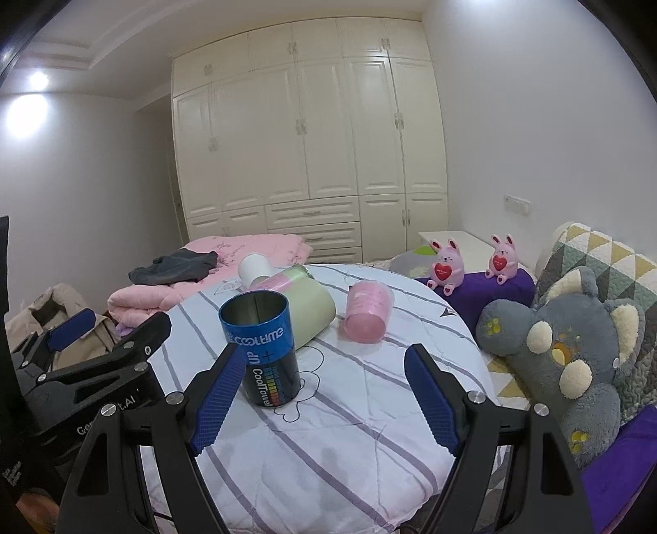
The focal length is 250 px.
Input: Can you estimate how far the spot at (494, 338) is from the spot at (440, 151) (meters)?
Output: It comes to 1.79 m.
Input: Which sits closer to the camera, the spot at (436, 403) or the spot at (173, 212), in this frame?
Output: It looks like the spot at (436, 403) is nearer.
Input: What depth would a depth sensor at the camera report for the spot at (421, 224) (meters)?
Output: About 2.06 m from the camera.
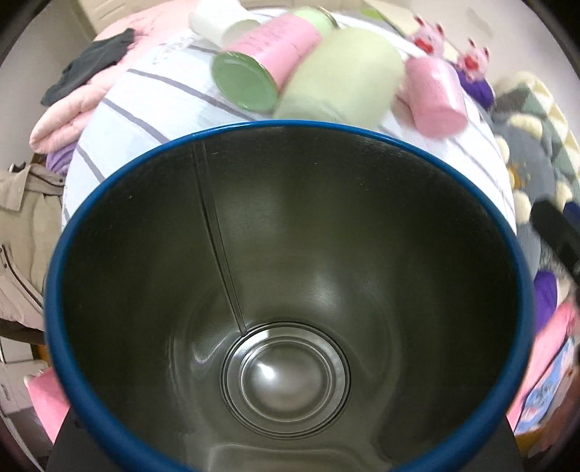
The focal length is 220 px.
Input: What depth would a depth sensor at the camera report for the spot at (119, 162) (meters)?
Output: About 0.13 m from the camera.
